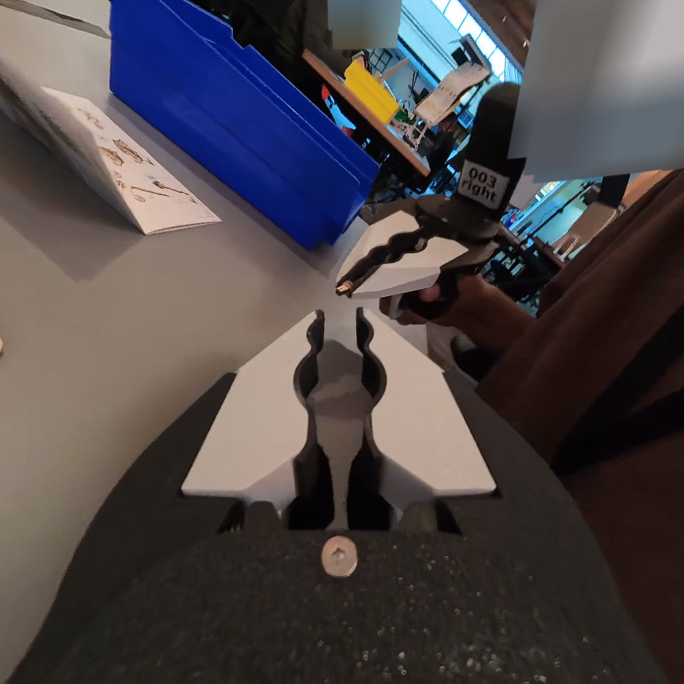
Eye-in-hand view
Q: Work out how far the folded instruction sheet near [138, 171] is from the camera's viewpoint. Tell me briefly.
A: 26.9 centimetres or so.
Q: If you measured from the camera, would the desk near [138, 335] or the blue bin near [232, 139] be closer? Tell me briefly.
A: Going with the desk.
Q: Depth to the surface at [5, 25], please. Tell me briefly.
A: The surface at [5, 25] sits about 28.7 centimetres away.
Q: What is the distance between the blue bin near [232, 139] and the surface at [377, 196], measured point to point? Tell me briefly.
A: Around 355.7 centimetres, point to point.
